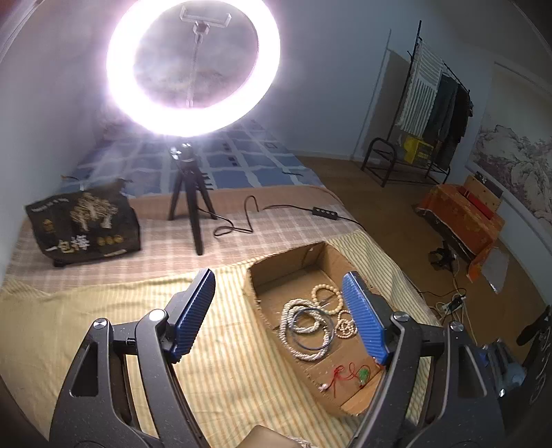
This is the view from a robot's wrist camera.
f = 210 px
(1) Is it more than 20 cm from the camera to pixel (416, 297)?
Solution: yes
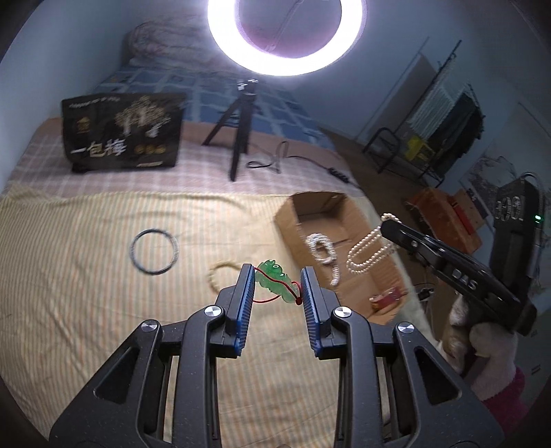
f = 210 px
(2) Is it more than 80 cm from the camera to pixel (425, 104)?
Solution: yes
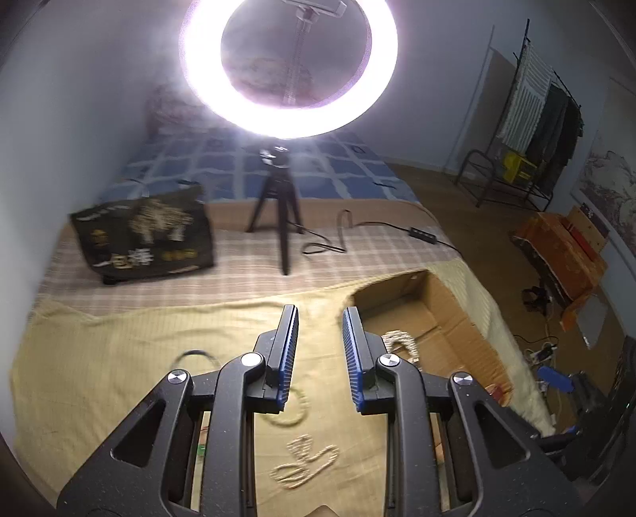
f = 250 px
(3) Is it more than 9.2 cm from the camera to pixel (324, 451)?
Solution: yes
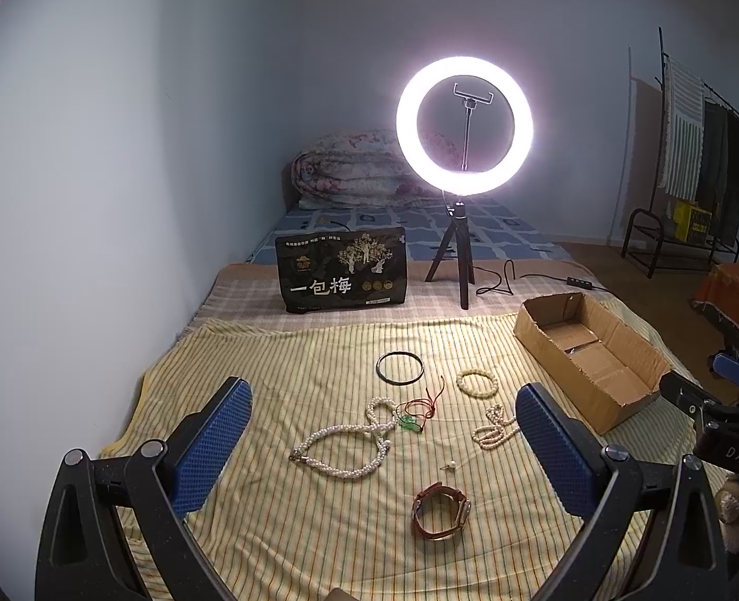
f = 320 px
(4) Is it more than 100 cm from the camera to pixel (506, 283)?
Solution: no
